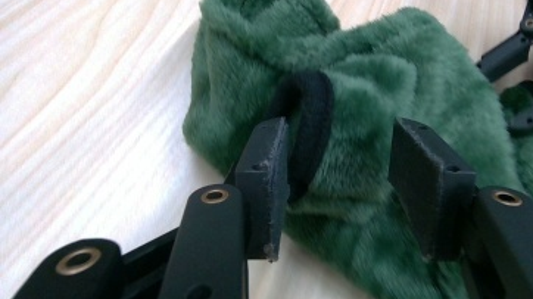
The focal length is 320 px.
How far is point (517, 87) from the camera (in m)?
0.215
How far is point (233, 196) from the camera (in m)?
0.068
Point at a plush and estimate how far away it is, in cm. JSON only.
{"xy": [398, 67], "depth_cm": 13.4}
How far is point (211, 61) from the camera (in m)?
0.146
